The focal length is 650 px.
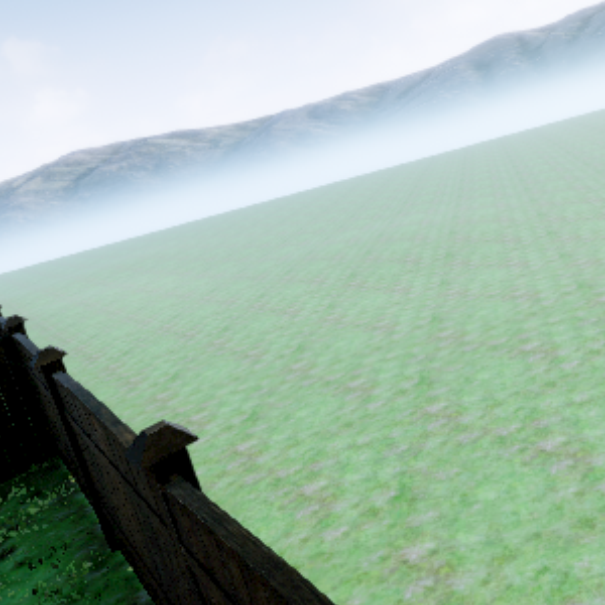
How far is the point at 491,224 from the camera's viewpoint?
58.3 ft

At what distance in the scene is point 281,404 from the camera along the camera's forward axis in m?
9.78

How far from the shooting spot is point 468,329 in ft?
33.3

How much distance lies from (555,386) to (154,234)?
4940 cm

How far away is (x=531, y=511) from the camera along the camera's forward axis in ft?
18.3

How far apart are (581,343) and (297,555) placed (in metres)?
4.54

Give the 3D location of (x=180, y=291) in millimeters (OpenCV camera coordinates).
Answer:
(-4005, -508, 22637)

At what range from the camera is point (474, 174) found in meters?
30.4

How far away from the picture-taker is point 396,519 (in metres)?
6.19

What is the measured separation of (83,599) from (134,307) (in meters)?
16.0

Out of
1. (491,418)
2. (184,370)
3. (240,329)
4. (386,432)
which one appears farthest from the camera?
(240,329)

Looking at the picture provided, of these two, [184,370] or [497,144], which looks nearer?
[184,370]

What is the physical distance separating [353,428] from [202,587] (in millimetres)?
4563

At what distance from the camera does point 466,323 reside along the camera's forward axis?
10.4m

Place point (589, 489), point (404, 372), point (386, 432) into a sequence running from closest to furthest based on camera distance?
point (589, 489), point (386, 432), point (404, 372)

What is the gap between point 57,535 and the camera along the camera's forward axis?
27.2 ft

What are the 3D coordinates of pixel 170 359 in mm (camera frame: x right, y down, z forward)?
(-2656, 1096, 14120)

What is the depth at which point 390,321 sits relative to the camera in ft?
39.0

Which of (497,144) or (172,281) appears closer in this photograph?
(172,281)

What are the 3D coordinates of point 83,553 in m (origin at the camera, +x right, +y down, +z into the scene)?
(-2.27, 2.61, 7.67)

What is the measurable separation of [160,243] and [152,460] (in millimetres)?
42621

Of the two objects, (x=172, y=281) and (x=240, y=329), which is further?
(x=172, y=281)

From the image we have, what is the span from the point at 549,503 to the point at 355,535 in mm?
1767
